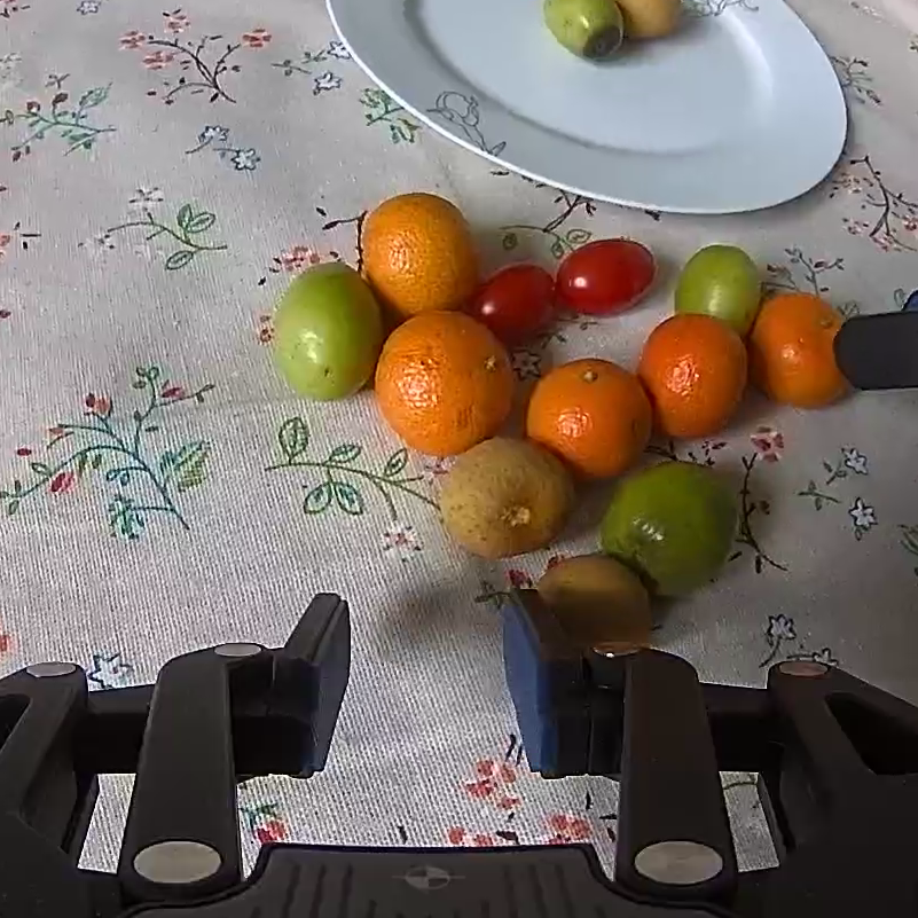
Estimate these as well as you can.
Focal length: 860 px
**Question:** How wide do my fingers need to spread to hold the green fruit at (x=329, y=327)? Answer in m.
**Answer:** 0.026 metres

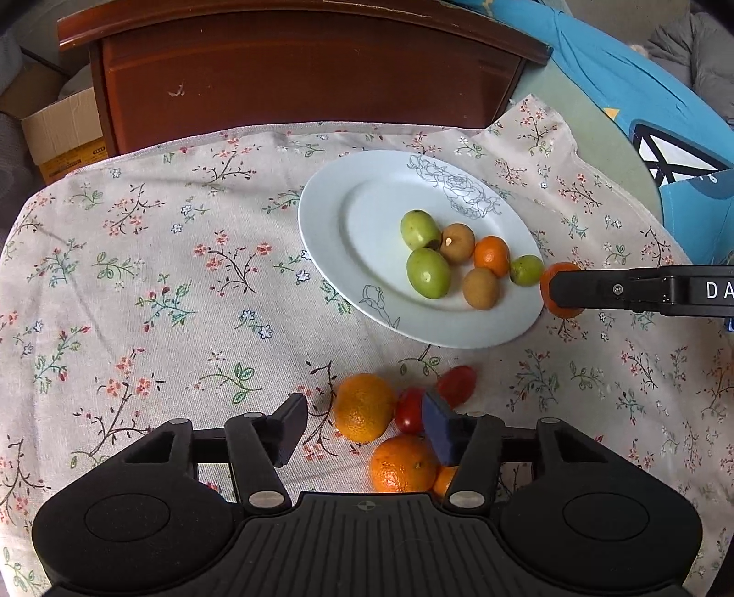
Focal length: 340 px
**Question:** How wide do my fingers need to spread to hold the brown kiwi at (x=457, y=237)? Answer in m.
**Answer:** 0.024 metres

